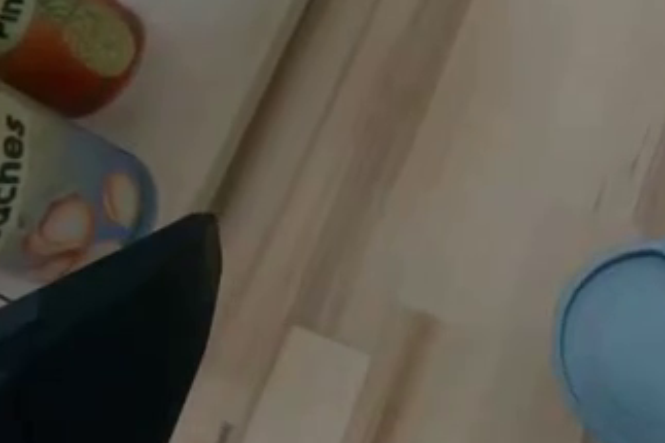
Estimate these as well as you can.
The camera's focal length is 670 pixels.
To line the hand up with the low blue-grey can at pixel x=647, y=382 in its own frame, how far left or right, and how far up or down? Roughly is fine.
The alignment correction needed for the low blue-grey can at pixel x=647, y=382 in the gripper's frame is 6 cm right and 8 cm down.

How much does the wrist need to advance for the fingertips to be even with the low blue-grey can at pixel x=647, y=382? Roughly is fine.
Something like 6 cm.

